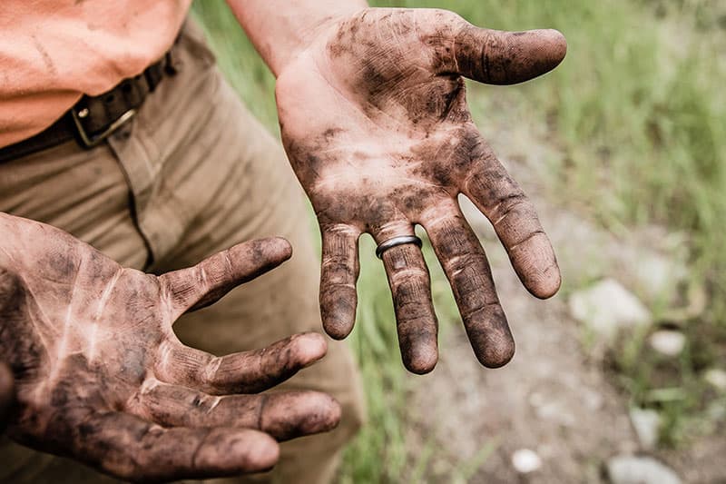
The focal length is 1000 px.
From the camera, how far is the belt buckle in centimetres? 66.9
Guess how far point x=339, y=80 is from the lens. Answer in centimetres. 67.6
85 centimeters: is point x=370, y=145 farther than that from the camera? No.
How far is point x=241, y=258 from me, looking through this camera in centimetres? 59.0
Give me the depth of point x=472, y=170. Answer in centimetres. 63.9
